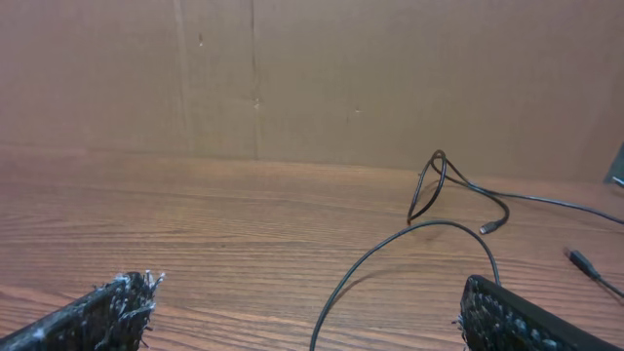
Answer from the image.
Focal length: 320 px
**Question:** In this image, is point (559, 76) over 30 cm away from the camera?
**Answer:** yes

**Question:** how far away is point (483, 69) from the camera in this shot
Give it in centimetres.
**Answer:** I'd estimate 53.5 cm.

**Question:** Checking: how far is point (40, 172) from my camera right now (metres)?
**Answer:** 0.579 m or so.

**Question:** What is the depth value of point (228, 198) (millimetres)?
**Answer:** Approximately 506 mm.

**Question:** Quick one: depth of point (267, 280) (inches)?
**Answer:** About 13.6 in from the camera.

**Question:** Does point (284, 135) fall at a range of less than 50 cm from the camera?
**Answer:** no

